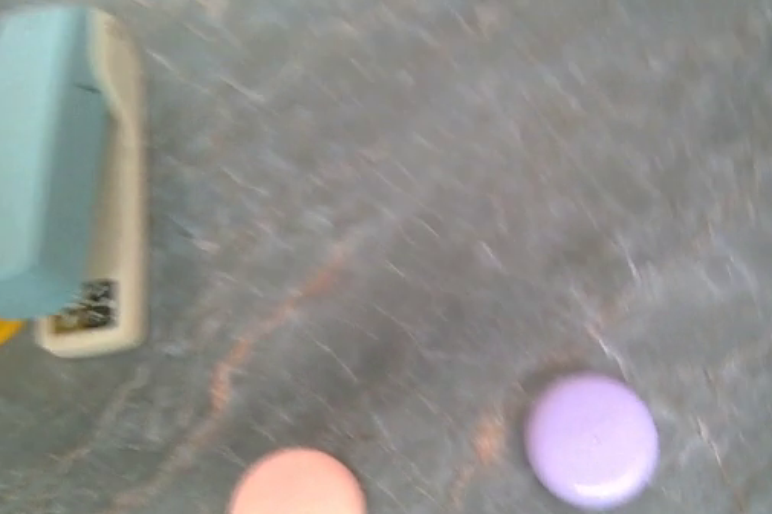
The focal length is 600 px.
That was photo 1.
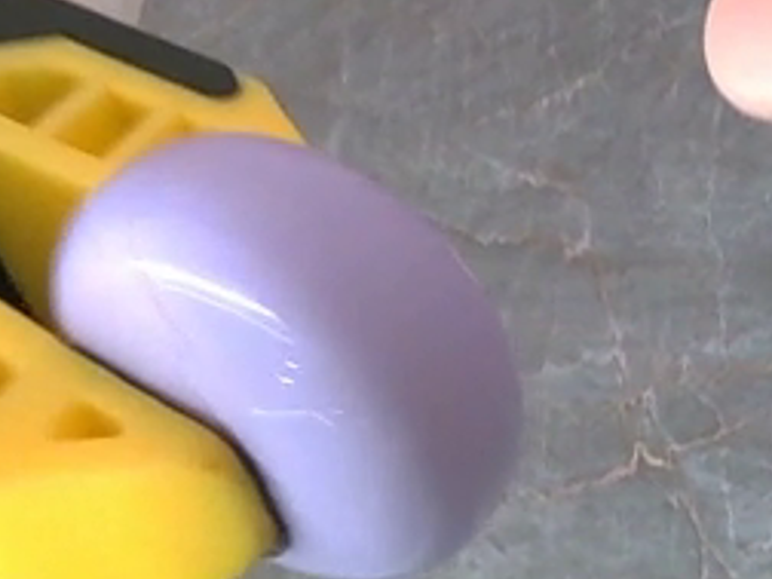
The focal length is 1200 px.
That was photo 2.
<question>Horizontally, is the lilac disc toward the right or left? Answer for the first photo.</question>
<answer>Right.</answer>
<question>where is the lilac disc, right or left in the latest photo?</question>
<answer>Left.</answer>
